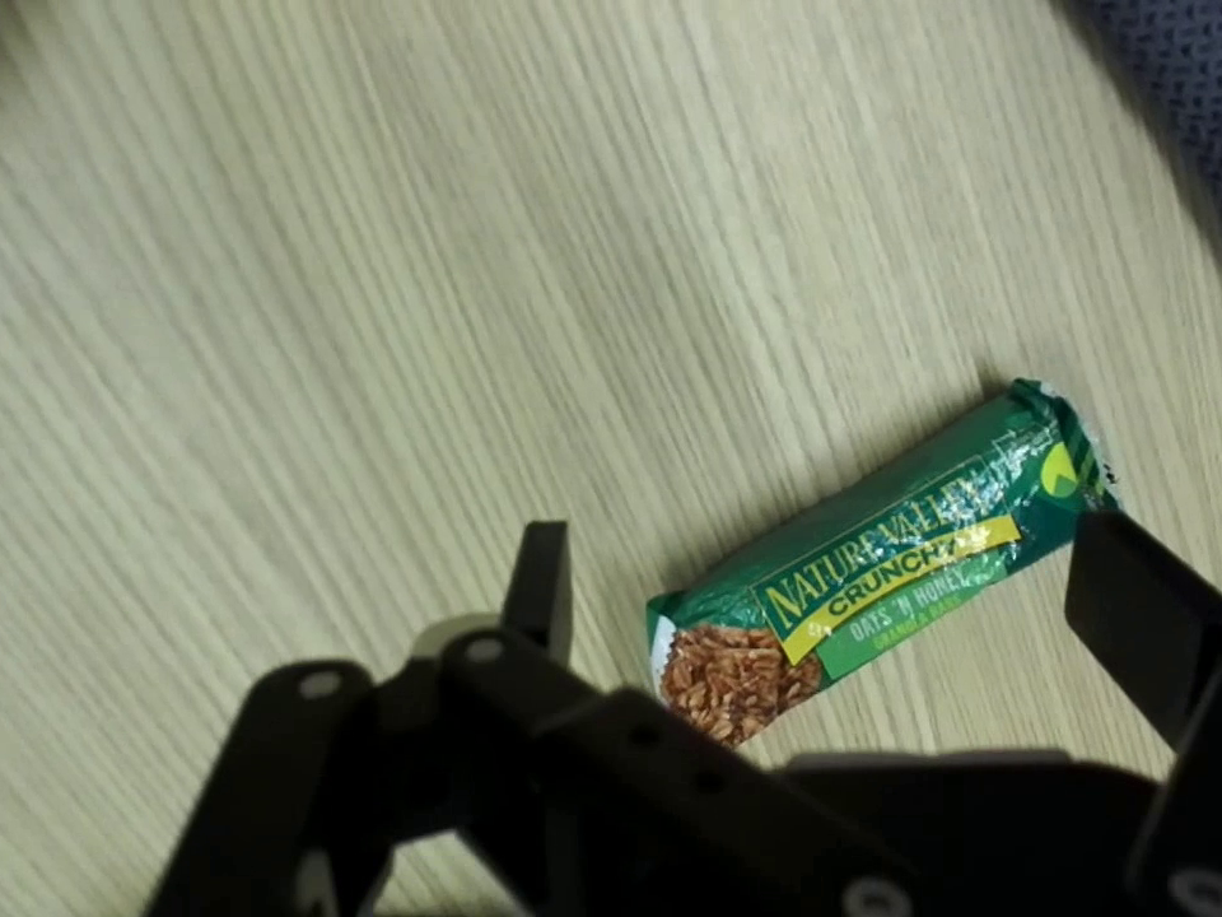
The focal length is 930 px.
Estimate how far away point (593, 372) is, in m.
0.229
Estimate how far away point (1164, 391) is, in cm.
25.8
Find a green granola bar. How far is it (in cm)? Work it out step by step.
Location: (862, 559)
Opposite edges: (832, 494), (916, 632)
Size in the image = sqrt((916 - 832)^2 + (632 - 494)^2) = 162 px
Actual size ≈ 4.1 cm
Depth = focal length * actual size / size in the image = 930 * 4.1 / 162 = 23.5 cm
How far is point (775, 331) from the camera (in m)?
0.234
